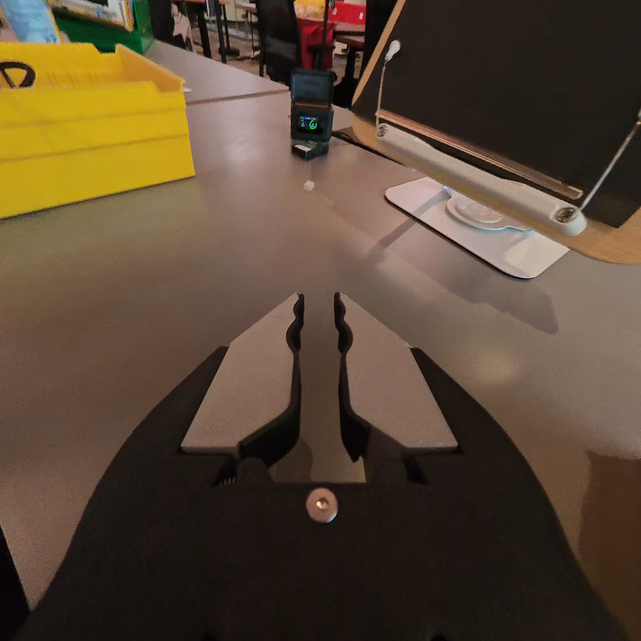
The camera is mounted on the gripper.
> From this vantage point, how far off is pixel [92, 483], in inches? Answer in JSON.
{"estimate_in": 5.8}
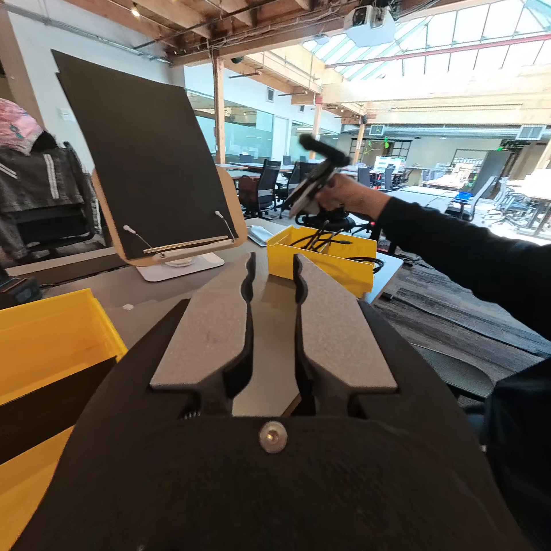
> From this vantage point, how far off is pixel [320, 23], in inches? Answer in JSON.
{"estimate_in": 149.4}
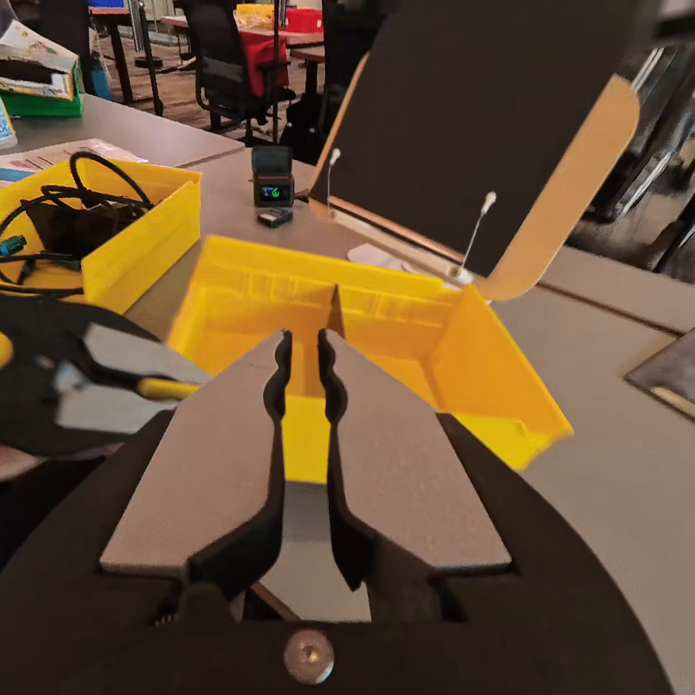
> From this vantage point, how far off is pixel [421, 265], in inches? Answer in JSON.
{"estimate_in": 20.6}
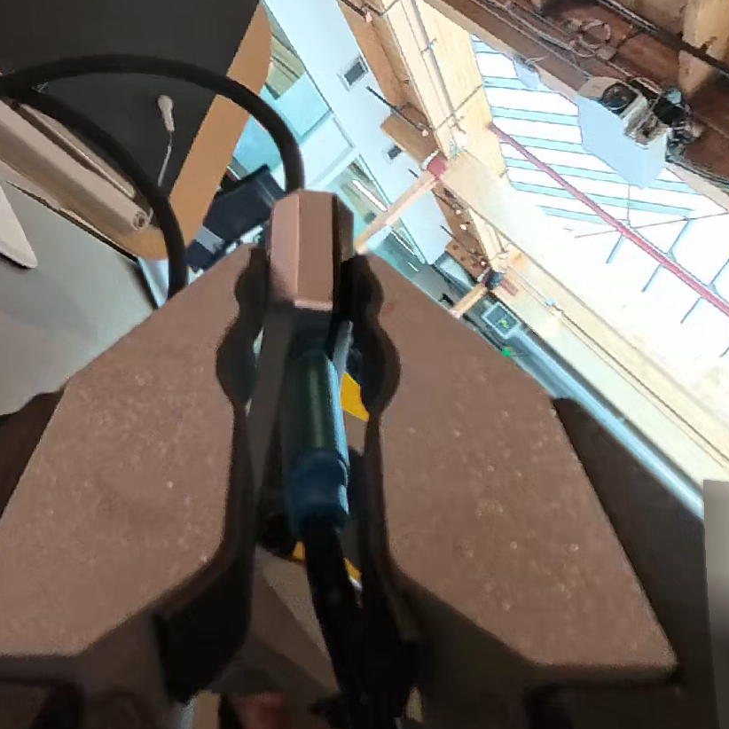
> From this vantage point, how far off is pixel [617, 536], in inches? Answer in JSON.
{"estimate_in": 3.1}
